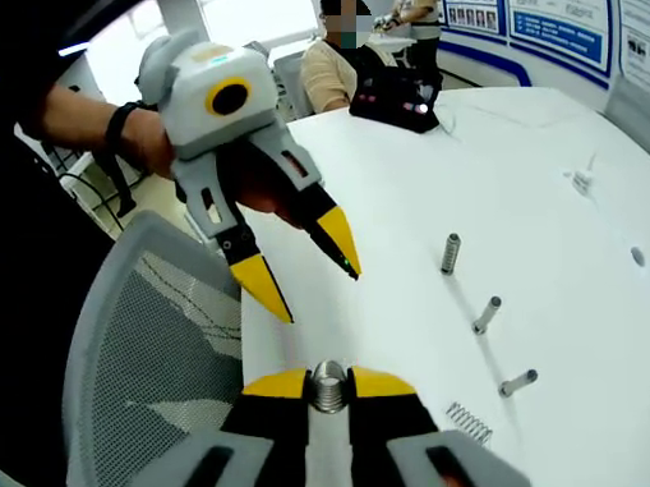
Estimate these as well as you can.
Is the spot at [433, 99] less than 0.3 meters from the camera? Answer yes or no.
No.

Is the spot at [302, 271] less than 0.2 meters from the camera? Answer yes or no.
No.

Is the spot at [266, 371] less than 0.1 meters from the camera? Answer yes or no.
No.

